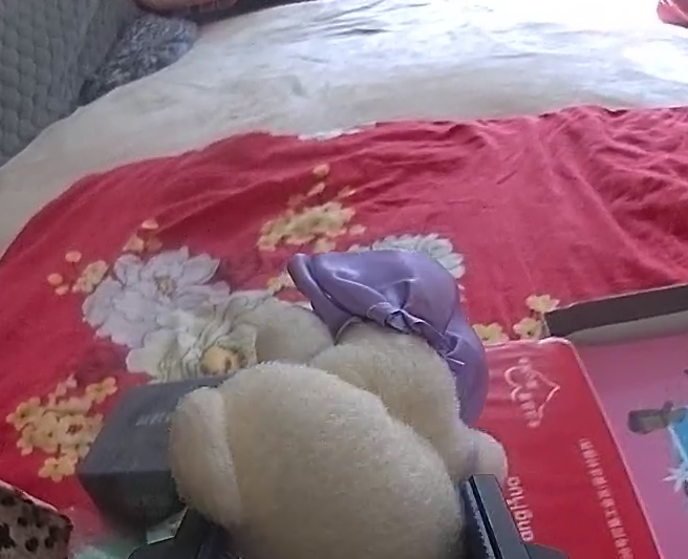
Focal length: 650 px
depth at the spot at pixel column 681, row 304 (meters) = 0.371
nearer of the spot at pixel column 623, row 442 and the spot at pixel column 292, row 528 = spot at pixel column 292, row 528
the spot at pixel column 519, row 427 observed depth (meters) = 0.236
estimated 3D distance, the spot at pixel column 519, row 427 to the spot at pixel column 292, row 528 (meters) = 0.157
